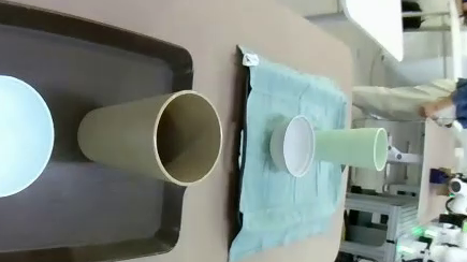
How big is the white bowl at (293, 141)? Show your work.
Actual size ≈ 10.4 cm
Opposite edges: (292, 118), (292, 174)
Size in the image = 174 - 118 = 56 px
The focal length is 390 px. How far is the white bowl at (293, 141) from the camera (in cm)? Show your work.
Depth = focal length · actual size / size in the image = 390 · 10.4 / 56 = 72.4 cm
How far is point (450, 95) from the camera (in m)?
1.948
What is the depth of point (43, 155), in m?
0.367
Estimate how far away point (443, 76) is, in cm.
277.1
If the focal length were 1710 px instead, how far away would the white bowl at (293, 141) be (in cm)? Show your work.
Depth = focal length · actual size / size in the image = 1710 · 10.4 / 56 = 317.6 cm
